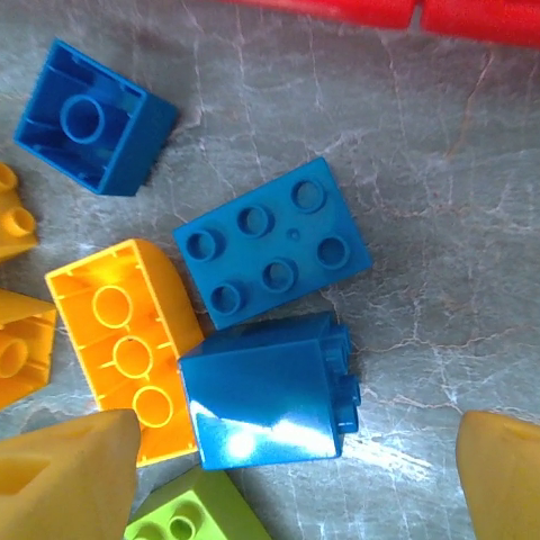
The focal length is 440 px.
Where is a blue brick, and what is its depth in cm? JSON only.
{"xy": [272, 393], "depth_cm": 11.2}
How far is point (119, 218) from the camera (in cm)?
14.8
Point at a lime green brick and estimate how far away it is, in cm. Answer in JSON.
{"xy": [197, 506], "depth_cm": 13.5}
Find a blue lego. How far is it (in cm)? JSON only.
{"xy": [89, 123], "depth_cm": 12.8}
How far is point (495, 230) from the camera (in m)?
0.127
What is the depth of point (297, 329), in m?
0.123
